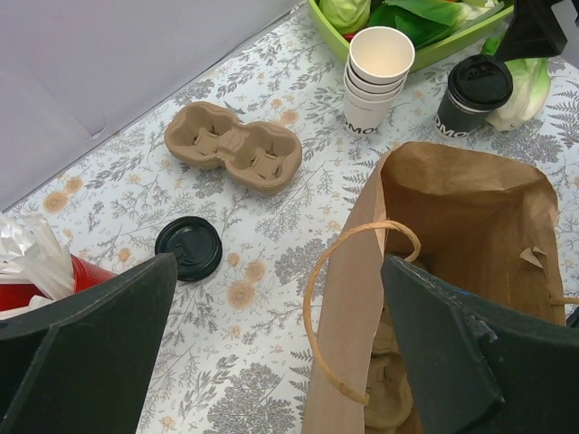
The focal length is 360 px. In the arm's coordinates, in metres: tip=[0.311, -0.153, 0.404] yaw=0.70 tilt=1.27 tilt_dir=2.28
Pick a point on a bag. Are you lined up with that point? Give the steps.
Bag: pixel (479, 210)
Where the gripper would land if it went straight down: (287, 336)
Error right in the image ~ 0.167 m
Error up in the image ~ 0.085 m
Image right, in the arm's axes = (cos(yaw), sin(yaw)) = (cos(0.70), sin(0.70)) = (0.765, 0.644)
Image up, in the arm's axes = (-sin(yaw), cos(yaw)) = (-0.644, 0.765)
Move = error right * image right + error up * image up = 0.167 * (0.765, 0.644) + 0.085 * (-0.644, 0.765) = (0.073, 0.173) m
Target = tip + move = (0.311, -0.153) + (0.073, 0.173) = (0.384, 0.020) m
Length of the move = sqrt(0.073**2 + 0.173**2) = 0.188 m
Lined up (within 0.02 m)? 0.188 >= 0.02, so no
